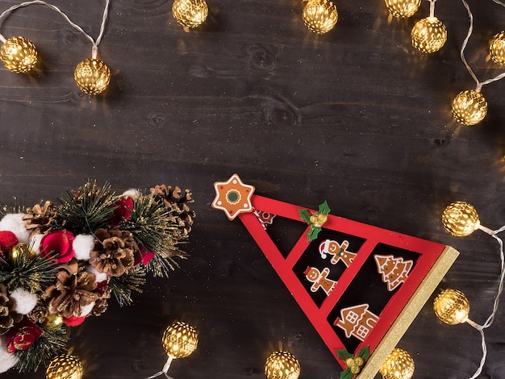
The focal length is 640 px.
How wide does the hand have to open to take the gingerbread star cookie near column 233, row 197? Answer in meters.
0.037

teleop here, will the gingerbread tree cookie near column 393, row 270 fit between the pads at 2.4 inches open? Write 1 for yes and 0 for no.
1

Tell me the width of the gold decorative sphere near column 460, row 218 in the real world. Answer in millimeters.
31

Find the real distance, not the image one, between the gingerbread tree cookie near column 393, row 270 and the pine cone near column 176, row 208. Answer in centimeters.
20.8

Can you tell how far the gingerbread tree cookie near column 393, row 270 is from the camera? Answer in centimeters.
56.7

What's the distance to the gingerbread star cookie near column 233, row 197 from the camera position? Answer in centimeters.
56.0

